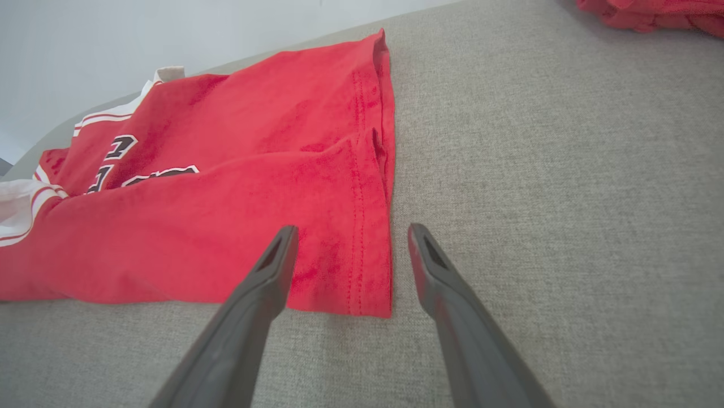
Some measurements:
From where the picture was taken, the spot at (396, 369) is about 11.4 centimeters away.
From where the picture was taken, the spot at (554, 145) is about 14.8 centimeters away.
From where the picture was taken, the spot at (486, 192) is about 14.4 centimeters away.
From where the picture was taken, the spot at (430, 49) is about 23.7 centimeters away.
